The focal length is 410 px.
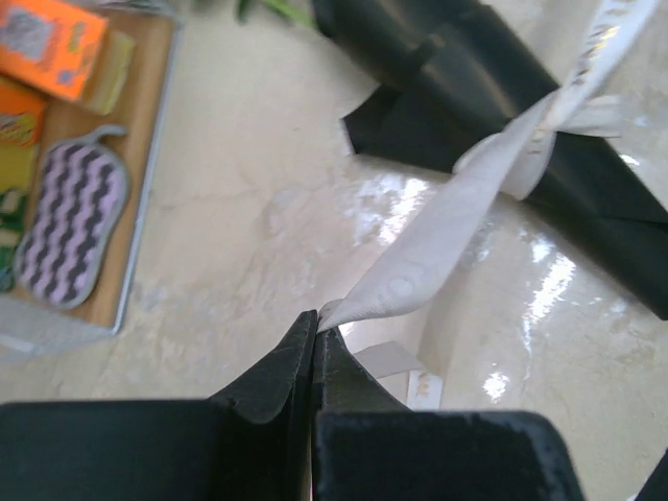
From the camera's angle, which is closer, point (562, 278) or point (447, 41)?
point (447, 41)

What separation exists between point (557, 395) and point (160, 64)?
0.433 metres

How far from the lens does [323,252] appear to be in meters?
0.343

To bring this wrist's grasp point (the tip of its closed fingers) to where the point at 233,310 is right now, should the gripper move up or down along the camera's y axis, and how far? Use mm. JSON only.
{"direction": "down", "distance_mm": 26}

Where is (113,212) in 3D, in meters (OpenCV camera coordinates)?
(-0.203, -0.037, 0.360)

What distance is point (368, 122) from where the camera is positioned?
0.331 meters

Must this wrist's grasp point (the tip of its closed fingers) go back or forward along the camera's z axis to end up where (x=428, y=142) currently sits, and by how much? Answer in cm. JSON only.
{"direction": "forward", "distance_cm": 13.9}

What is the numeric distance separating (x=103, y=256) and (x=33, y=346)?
0.093 m

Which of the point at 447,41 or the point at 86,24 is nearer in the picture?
the point at 447,41

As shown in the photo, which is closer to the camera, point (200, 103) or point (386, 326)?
point (386, 326)

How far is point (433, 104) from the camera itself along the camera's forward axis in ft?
0.867

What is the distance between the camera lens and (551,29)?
0.996ft

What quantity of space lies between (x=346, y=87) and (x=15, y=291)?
1.226 ft

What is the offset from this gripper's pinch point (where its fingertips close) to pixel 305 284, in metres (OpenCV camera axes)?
(-0.022, 0.002, 0.197)

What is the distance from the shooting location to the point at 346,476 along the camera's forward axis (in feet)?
0.099

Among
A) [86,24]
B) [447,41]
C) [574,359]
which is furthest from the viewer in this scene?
[86,24]

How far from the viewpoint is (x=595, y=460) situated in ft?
0.970

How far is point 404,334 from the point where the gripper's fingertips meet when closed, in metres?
0.192

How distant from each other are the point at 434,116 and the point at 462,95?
22 millimetres

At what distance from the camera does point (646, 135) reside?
0.290m

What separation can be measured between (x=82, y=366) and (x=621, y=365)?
1.540 ft

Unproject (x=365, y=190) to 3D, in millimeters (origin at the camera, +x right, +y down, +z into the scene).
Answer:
(21, -52, 335)

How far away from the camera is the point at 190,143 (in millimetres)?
371

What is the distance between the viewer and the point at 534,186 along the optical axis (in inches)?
10.22

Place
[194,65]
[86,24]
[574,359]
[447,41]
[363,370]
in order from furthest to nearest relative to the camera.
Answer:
1. [194,65]
2. [86,24]
3. [574,359]
4. [447,41]
5. [363,370]

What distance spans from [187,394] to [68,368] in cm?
13.4

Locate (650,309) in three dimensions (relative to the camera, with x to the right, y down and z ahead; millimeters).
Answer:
(210, 38, 272)
